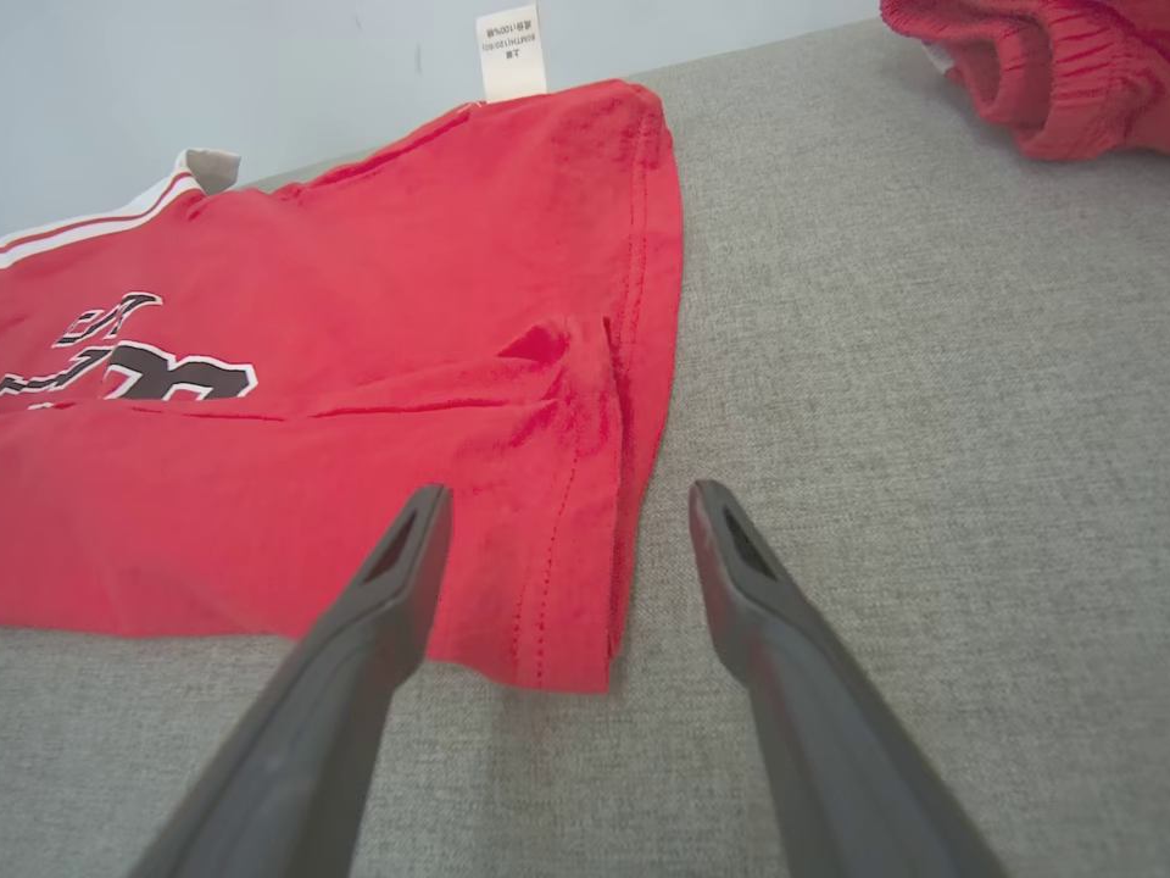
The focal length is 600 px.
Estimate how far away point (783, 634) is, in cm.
7.8
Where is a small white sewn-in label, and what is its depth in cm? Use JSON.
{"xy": [506, 56], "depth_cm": 23.8}
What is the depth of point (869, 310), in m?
0.166
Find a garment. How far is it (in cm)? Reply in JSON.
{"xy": [245, 357], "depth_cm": 22.1}
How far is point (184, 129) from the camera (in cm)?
50.7
